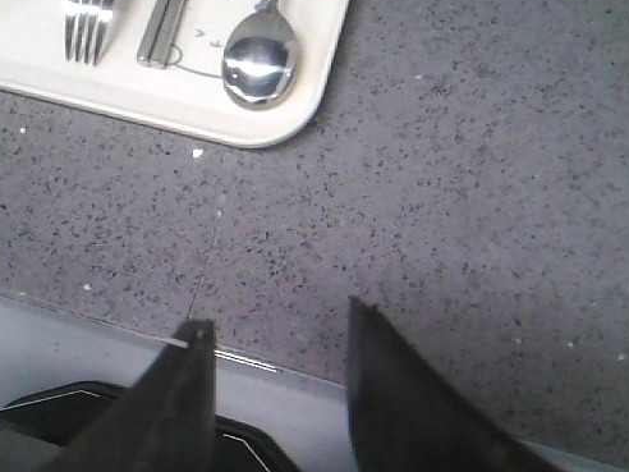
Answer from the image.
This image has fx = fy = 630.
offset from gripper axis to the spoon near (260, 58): 0.4 inches to the left and 1.0 inches up
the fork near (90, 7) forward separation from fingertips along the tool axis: 9.3 inches
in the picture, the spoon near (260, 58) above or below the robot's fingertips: above
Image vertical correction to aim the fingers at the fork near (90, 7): up
